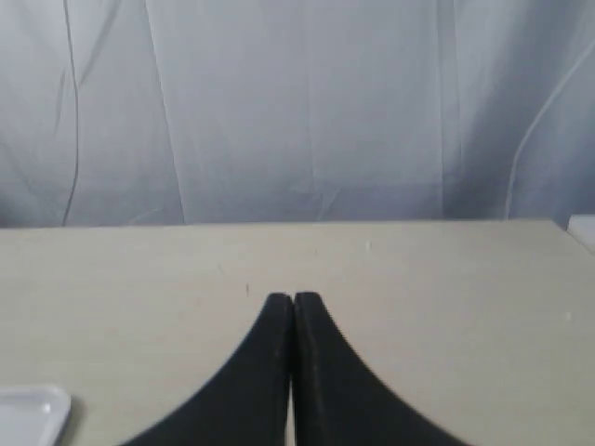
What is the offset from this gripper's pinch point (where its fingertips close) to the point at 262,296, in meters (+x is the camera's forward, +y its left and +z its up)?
(0.414, 0.039, -0.077)

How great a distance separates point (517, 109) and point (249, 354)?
76.7cm

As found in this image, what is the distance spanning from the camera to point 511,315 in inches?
19.32

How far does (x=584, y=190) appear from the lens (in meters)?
0.79

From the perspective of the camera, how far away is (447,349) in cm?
44.4

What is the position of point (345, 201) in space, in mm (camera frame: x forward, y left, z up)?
(813, -87, 5)

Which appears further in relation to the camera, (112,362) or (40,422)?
(112,362)

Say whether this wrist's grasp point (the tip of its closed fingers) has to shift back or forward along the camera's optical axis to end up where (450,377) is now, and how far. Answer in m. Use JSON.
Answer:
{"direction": "forward", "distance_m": 0.291}

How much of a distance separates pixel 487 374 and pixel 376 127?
17.54 inches

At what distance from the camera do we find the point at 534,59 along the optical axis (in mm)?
705

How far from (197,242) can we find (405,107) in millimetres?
392

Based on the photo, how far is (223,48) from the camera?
721 mm

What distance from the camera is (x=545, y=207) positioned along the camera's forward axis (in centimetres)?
80.0

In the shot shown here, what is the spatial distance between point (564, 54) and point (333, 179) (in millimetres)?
401

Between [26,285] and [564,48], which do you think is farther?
[564,48]

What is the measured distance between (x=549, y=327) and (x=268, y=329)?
47.1cm

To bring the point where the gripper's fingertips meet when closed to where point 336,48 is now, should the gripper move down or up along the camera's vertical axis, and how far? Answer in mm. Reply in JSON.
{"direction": "up", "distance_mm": 272}

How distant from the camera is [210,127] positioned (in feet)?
2.55

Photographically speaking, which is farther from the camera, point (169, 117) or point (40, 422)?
point (169, 117)

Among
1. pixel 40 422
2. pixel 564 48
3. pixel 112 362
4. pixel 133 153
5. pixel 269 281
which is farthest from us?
pixel 133 153

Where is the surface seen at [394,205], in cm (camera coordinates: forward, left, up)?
(80.9, -17.4, -0.3)

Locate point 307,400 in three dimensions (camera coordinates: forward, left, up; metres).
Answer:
(0.073, -0.002, -0.031)

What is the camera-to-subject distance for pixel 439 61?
0.71m

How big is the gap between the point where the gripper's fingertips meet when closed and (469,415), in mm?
319

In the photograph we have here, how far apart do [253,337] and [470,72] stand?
0.72 meters

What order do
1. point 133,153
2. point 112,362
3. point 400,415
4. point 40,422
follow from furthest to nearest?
1. point 133,153
2. point 112,362
3. point 40,422
4. point 400,415

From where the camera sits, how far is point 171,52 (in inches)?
28.72
